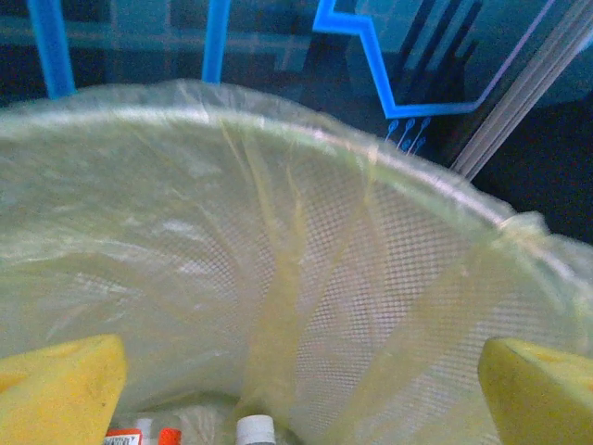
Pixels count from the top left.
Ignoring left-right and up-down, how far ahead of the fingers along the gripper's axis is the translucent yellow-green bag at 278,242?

0.099 m.

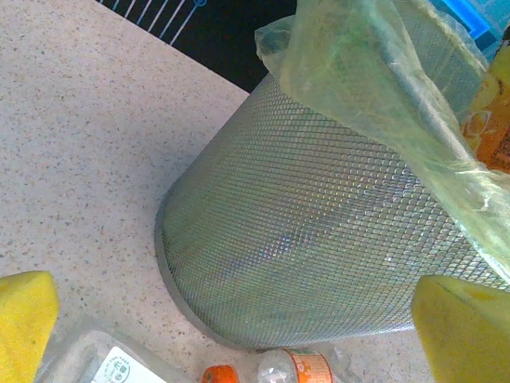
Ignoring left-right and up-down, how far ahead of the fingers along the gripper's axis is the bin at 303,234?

0.105 m.

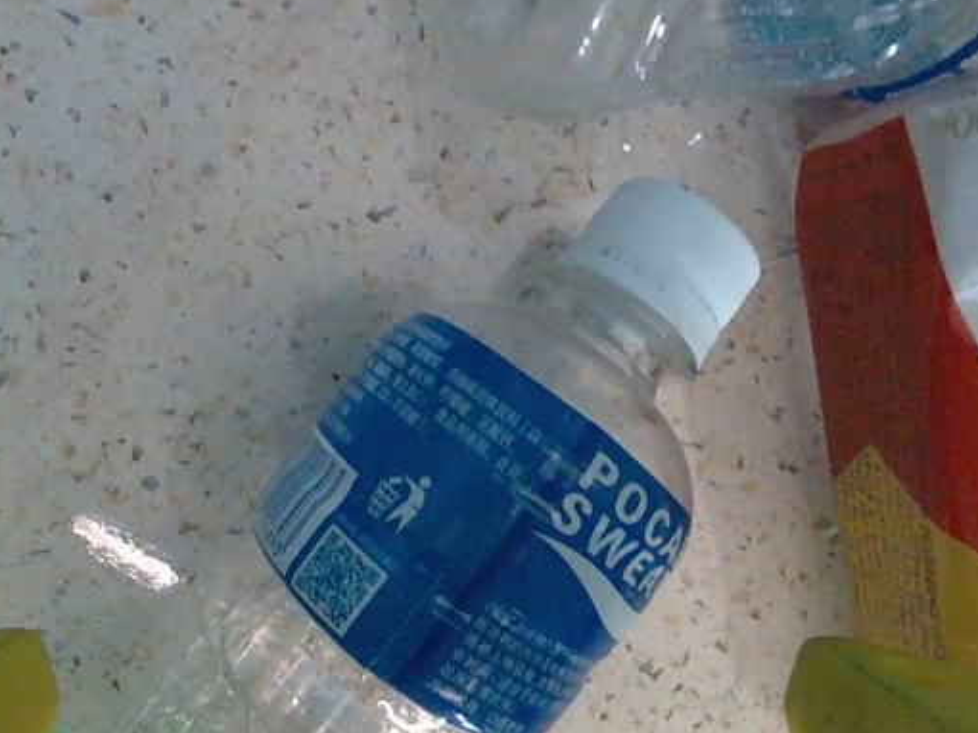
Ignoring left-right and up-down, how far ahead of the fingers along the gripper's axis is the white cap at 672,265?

0.054 m.

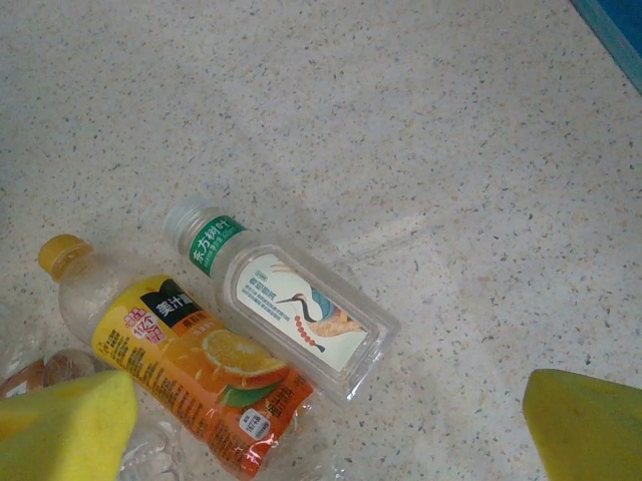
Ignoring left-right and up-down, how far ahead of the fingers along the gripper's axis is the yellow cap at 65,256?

0.158 m.

